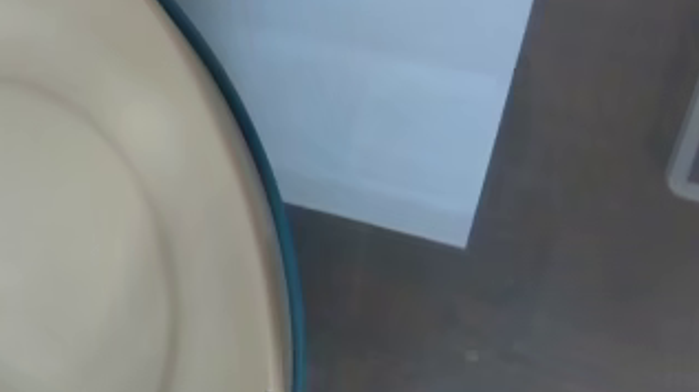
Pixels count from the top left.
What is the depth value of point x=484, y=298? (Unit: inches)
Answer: 7.5 in
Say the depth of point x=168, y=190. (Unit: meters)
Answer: 0.174 m
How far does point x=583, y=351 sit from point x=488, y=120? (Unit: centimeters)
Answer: 6.2 cm
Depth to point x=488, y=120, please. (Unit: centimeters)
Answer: 18.3 cm
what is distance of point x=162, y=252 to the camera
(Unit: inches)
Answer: 7.0 in
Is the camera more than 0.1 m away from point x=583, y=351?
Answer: yes
